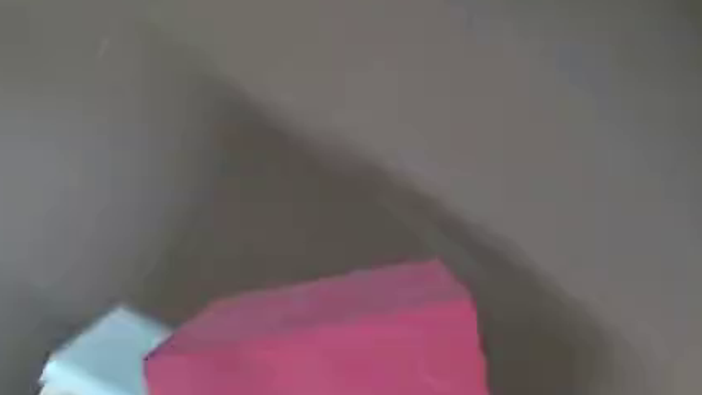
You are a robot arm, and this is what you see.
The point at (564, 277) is 0.0 centimetres above the floor.
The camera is 40.5 centimetres above the floor.
